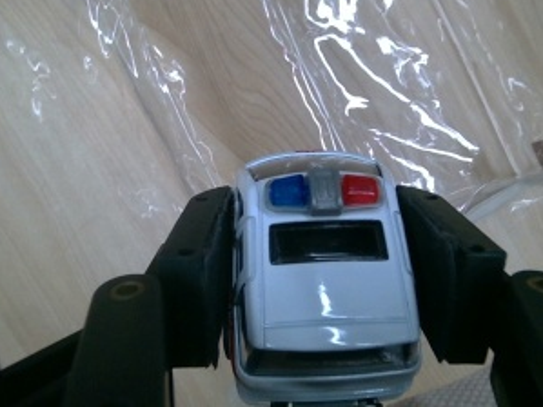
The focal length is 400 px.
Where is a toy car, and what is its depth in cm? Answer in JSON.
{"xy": [322, 337], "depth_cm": 7.2}
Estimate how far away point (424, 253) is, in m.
0.084
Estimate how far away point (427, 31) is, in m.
0.258
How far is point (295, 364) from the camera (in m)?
0.073
